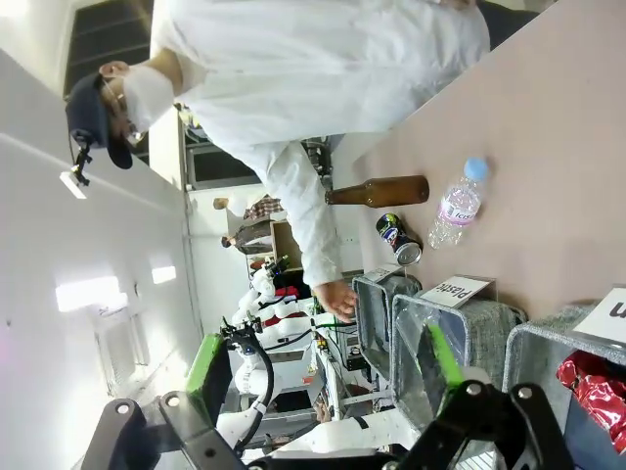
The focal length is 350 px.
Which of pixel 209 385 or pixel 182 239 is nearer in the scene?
pixel 209 385

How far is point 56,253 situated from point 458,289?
235.5 centimetres

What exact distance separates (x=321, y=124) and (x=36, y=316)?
6.455 feet

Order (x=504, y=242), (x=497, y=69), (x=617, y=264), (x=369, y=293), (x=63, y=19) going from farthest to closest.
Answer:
(x=63, y=19), (x=369, y=293), (x=504, y=242), (x=497, y=69), (x=617, y=264)

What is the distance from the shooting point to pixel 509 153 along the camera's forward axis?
1.297 ft

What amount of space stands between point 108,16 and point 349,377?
5.19m

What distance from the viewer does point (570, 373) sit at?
261 mm

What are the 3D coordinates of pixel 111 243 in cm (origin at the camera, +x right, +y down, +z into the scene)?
(-173.4, 1.2, 270.7)

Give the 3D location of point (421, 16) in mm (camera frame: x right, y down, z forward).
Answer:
(176, -370, 483)

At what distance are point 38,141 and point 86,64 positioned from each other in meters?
2.69

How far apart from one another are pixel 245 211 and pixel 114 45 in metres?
2.90

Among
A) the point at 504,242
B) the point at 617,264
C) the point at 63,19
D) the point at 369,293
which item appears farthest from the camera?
the point at 63,19

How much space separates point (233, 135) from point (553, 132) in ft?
1.89

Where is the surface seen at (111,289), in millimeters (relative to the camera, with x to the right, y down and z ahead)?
(-1668, 390, 2585)

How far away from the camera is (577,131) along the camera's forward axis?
0.905 ft

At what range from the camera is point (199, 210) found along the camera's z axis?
5.01m

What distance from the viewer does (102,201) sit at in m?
2.64

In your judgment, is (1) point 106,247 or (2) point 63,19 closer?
(1) point 106,247

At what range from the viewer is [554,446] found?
0.07 m

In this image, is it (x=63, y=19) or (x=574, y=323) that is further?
(x=63, y=19)

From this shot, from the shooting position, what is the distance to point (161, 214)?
4.07 metres

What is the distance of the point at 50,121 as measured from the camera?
1.90 m

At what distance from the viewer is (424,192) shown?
633 mm
